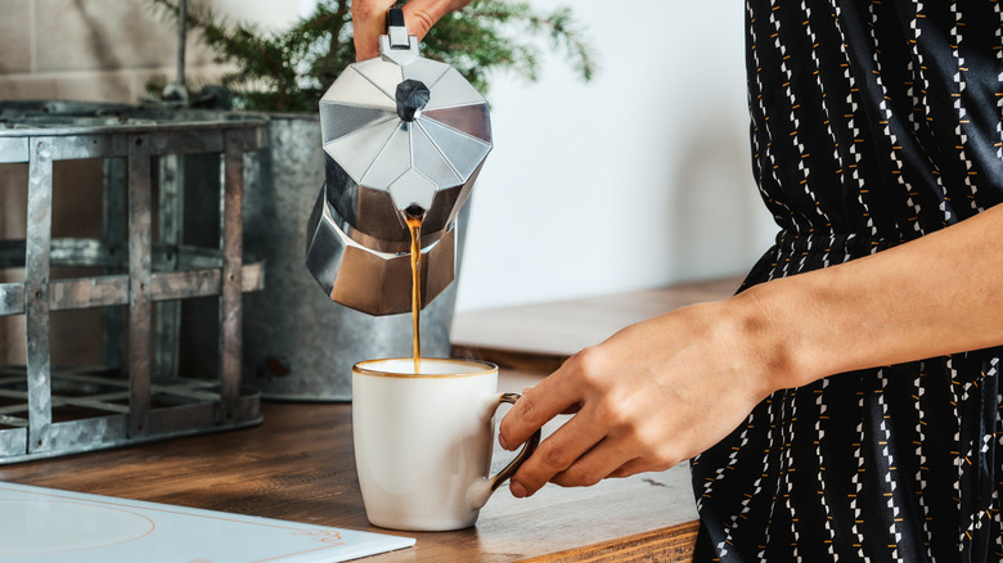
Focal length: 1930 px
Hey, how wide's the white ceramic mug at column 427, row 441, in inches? The true width of the white ceramic mug at column 427, row 441 is 4 inches.
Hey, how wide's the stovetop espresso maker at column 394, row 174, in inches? The true width of the stovetop espresso maker at column 394, row 174 is 3 inches.
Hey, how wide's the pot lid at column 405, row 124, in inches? The true width of the pot lid at column 405, row 124 is 4 inches.
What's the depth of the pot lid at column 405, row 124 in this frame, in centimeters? In this image, the depth of the pot lid at column 405, row 124 is roughly 108 centimeters.
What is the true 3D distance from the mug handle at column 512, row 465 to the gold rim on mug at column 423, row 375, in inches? The gold rim on mug at column 423, row 375 lies at a distance from the mug handle at column 512, row 465 of about 3 inches.
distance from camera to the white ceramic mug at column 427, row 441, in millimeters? The camera sees the white ceramic mug at column 427, row 441 at a depth of 1041 millimeters.
